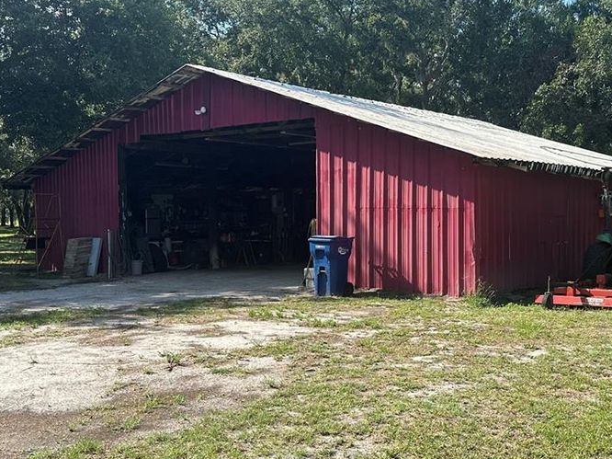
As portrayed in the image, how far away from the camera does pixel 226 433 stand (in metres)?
4.72

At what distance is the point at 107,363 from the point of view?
7107mm

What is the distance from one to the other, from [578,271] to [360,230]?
478 centimetres

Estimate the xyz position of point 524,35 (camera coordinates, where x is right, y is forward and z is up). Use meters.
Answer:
(9.71, 32.03, 8.63)

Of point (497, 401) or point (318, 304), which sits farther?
point (318, 304)

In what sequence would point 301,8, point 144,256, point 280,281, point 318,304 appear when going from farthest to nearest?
point 301,8 > point 144,256 > point 280,281 > point 318,304

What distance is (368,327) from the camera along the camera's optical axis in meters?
9.14

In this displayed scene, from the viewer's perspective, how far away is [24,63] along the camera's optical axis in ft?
68.7

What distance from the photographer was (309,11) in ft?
104

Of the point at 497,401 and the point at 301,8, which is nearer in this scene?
the point at 497,401

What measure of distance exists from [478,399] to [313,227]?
28.8 ft

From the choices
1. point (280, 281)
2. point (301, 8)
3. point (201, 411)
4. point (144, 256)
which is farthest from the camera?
point (301, 8)

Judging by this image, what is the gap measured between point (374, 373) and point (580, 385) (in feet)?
5.68

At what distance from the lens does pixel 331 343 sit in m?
7.99

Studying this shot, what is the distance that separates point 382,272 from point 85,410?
786 cm

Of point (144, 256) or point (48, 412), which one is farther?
point (144, 256)

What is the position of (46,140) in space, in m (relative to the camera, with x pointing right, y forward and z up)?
(-7.92, 22.45, 2.72)

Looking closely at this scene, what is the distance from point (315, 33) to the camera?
31.8 metres

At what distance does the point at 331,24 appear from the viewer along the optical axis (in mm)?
32148

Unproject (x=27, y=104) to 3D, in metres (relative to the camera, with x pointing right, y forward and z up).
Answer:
(-8.12, 21.46, 3.64)

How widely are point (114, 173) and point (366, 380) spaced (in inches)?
523

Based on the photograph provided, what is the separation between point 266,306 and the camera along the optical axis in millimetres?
11355

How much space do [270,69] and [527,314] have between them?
79.6ft
